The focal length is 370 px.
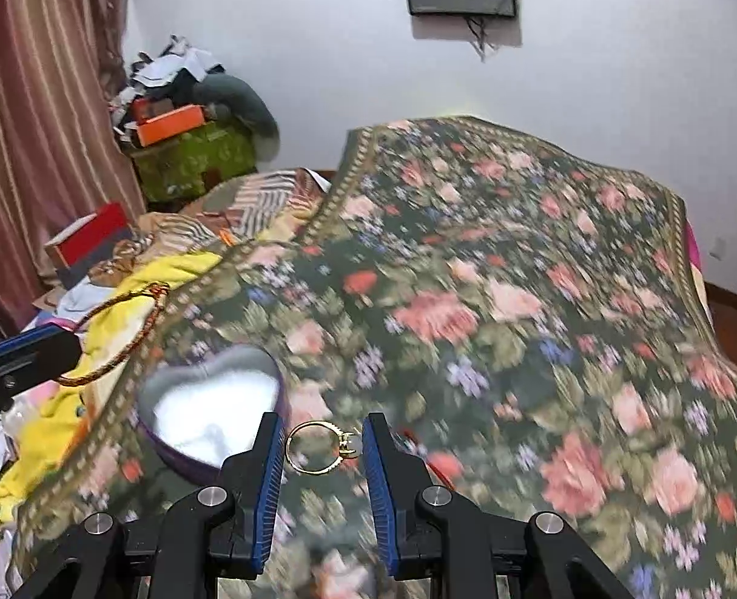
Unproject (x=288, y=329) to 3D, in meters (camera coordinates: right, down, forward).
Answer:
(-0.067, 0.025, 0.311)

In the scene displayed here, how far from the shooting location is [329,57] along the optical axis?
4.435 feet

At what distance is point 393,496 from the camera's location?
7.6 cm

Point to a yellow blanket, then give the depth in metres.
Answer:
(45, 418), 0.340 metres

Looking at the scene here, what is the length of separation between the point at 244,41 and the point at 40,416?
5.657 feet

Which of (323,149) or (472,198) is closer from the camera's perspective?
(472,198)

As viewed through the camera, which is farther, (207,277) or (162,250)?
(162,250)

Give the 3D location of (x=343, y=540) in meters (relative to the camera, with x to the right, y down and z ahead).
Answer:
(-0.010, 0.132, 0.177)

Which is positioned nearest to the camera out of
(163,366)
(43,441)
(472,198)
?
(163,366)

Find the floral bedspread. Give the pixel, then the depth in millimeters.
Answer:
(512, 327), 275 millimeters

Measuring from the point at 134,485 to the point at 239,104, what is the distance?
1.631m

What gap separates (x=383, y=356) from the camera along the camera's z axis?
0.890 ft

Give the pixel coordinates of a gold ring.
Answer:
[321, 448]

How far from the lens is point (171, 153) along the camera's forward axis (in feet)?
4.430

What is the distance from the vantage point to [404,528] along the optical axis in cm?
6.8

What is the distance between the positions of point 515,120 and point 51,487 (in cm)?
162.2

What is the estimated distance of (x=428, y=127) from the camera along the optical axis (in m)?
0.724

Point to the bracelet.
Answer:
(117, 333)

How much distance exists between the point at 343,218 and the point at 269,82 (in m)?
1.337

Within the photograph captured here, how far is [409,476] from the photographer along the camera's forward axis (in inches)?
3.32

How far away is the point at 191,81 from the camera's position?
125.6cm
